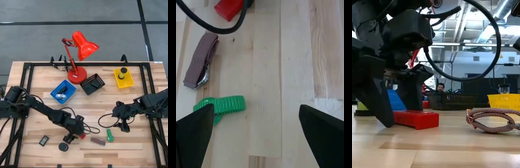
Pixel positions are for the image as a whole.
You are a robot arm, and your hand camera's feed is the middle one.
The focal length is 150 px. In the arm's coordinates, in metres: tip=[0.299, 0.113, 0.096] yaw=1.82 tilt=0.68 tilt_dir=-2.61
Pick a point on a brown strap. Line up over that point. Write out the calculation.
Brown strap: at (200, 60)
Going straight down, the gripper lands at: (268, 119)
Gap right in the picture ≈ -0.097 m
Gap up in the picture ≈ 0.089 m
Picture right, in the arm's axes = (cos(yaw), sin(yaw)) = (cos(1.82), sin(1.82)) = (-0.247, 0.969)
Picture up, in the arm's axes = (-sin(yaw), cos(yaw)) = (-0.969, -0.247)
Move = gap right × picture right + gap up × picture up = -0.097 × (-0.247, 0.969) + 0.089 × (-0.969, -0.247) = (-0.062, -0.116) m
New position = tip + move = (0.299, 0.113) + (-0.062, -0.116) = (0.237, -0.003) m
Length of the move = √((-0.062)² + (-0.116)²) = 0.132 m
Lined up already (within 0.02 m)? 0.132 ≥ 0.02, so no
